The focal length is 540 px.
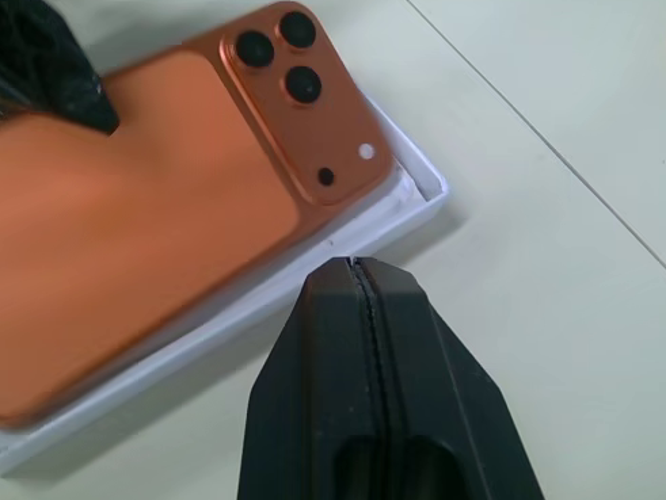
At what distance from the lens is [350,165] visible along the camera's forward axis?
19.3 cm

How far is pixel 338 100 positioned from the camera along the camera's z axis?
194 mm

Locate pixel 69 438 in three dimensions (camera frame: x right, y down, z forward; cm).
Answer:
(-8.2, 5.9, 16.3)

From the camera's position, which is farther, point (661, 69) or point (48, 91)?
point (661, 69)

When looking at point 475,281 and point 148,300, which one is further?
point 475,281

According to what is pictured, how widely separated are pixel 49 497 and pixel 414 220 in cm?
15.7

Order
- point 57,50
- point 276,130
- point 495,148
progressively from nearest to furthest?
point 57,50 < point 276,130 < point 495,148

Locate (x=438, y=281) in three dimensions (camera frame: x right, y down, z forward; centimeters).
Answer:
(4.1, 1.2, 21.2)

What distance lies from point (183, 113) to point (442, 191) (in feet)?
0.353

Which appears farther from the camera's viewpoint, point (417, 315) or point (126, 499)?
point (126, 499)

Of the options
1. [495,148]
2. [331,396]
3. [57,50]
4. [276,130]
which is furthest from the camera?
[495,148]

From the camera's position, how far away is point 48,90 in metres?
0.132

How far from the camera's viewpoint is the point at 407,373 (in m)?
0.065

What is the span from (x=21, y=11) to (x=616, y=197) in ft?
0.801

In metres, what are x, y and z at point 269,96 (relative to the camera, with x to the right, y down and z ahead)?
(-0.022, -0.052, 0.180)

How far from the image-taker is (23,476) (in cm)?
15.6

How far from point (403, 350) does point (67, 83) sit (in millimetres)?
117

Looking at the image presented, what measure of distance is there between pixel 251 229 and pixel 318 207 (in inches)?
1.06

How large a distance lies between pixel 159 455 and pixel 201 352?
3.5 centimetres

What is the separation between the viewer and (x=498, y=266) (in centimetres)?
22.1

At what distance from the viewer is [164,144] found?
0.516ft

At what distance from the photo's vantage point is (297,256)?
201 millimetres

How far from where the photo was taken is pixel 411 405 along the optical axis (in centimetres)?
6.2
